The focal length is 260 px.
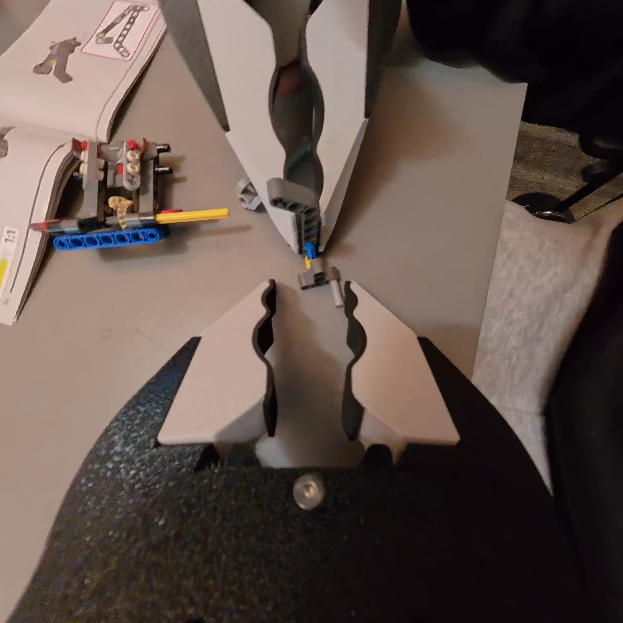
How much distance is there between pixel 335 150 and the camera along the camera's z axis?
0.398ft

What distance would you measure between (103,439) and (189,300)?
0.335 ft

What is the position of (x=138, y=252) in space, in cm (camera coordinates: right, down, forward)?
(-10.8, -3.7, 16.3)

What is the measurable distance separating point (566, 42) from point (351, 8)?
164 millimetres

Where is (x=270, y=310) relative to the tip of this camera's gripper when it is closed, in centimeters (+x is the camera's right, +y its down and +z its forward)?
(-1.7, 1.4, -4.4)

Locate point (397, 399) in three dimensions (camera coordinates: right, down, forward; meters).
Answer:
(0.024, 0.024, 0.072)

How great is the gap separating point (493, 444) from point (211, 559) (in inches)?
2.48

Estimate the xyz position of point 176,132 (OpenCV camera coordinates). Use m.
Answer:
(-0.094, -0.125, 0.183)

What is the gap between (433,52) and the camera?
0.616 feet

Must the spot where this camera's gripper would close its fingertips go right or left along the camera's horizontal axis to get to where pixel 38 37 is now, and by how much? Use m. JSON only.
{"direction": "left", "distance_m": 0.212}

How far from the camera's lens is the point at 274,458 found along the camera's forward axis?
5.33 inches

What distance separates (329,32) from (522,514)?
6.36 inches

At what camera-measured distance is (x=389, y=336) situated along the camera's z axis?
0.095 meters

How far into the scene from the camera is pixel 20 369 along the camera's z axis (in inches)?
5.88

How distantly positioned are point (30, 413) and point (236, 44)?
0.207 metres

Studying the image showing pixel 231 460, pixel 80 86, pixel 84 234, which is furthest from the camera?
pixel 80 86

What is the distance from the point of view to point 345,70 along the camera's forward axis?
109mm

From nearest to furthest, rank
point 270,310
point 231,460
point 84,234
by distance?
point 231,460
point 270,310
point 84,234

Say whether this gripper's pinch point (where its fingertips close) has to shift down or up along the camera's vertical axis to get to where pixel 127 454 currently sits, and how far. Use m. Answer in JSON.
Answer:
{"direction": "down", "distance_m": 0.047}

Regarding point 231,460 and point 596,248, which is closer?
point 231,460

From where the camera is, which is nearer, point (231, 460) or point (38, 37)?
point (231, 460)

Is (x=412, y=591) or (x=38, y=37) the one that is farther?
(x=38, y=37)

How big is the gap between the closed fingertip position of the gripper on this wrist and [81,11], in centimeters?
29.8

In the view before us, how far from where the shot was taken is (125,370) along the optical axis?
0.148 m

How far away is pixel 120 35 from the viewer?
202 millimetres

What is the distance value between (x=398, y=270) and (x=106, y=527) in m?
0.154

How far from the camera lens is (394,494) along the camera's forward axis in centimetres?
4.9
